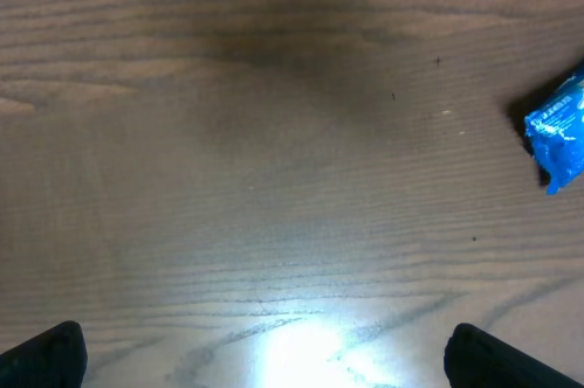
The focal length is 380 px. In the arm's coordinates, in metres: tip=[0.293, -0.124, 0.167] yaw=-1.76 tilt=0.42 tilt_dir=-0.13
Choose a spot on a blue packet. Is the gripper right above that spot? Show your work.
Blue packet: pixel (581, 124)
Spot straight below the gripper: (268, 250)
Offset right in the image: about 0.196 m
Offset up in the image: about 0.085 m
Image right, in the arm's axes = (cos(yaw), sin(yaw)) = (cos(-1.76), sin(-1.76)) = (-0.188, -0.982)
Image up, in the arm's axes = (-sin(yaw), cos(yaw)) = (0.982, -0.188)
Move = offset right * image right + offset up * image up = 0.196 * (-0.188, -0.982) + 0.085 * (0.982, -0.188) = (0.047, -0.208) m
New position = tip + move = (0.293, -0.124) + (0.047, -0.208) = (0.340, -0.332) m
Length of the move = sqrt(0.047^2 + (-0.208)^2) = 0.213 m
Lined up (within 0.02 m)? 0.213 >= 0.02, so no
